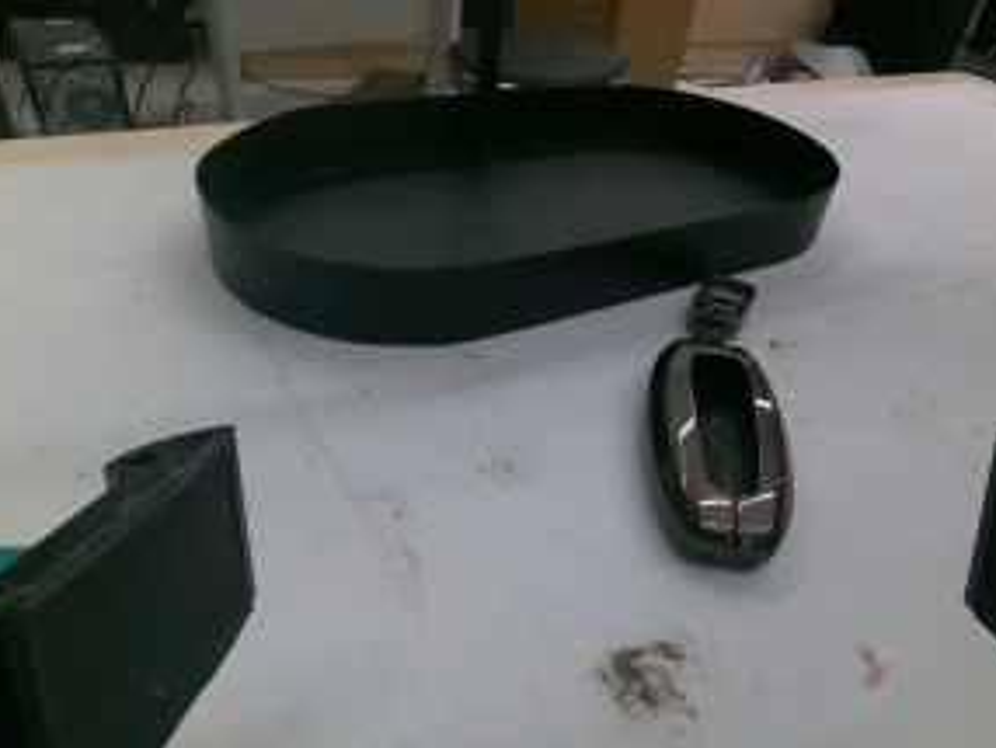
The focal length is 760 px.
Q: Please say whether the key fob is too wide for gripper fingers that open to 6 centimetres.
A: no
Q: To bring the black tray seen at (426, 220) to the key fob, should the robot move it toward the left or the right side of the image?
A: right
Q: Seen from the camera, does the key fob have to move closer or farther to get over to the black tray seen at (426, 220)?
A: farther
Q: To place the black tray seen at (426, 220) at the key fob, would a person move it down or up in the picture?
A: down
